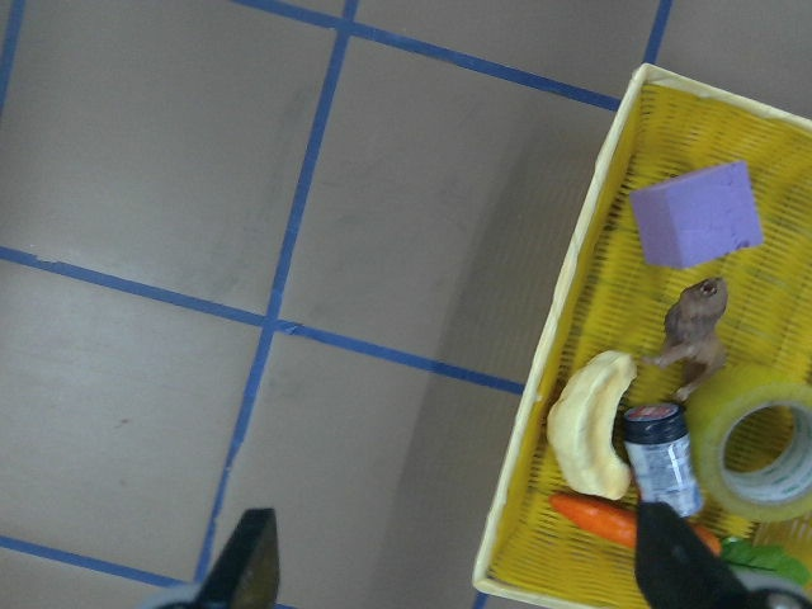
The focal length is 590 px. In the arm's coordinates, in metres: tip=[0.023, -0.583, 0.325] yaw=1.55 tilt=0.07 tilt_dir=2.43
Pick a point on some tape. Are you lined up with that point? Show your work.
Tape: at (770, 494)
Going straight down, the gripper lands at: (410, 357)
Error right in the picture ~ 0.277 m
Error up in the picture ~ -0.109 m
Picture right, in the arm's axes = (cos(yaw), sin(yaw)) = (cos(1.55), sin(1.55)) = (0.021, 1.000)
Picture up, in the arm's axes = (-sin(yaw), cos(yaw)) = (-1.000, 0.021)
Move = error right * picture right + error up * picture up = 0.277 * (0.021, 1.000) + (-0.109) * (-1.000, 0.021) = (0.115, 0.275) m
Target = tip + move = (0.023, -0.583) + (0.115, 0.275) = (0.138, -0.308) m
Length of the move = sqrt(0.115**2 + 0.275**2) = 0.298 m
Lined up (within 0.02 m)? 0.298 >= 0.02, so no
